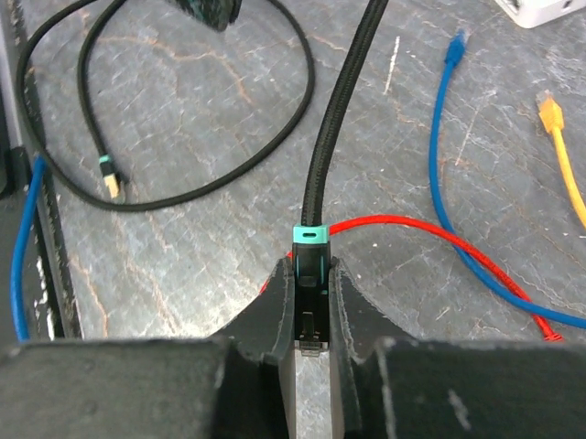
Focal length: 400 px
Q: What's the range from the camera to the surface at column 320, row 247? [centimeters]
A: Looks like 12.6cm.
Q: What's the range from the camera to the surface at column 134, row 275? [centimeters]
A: Looks like 30.4cm.
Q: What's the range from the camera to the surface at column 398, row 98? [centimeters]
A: Looks like 33.3cm.
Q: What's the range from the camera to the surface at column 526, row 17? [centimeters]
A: Looks like 33.8cm.
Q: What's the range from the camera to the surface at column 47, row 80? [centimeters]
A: Looks like 40.3cm.
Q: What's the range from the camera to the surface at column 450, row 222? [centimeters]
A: Looks like 28.3cm.
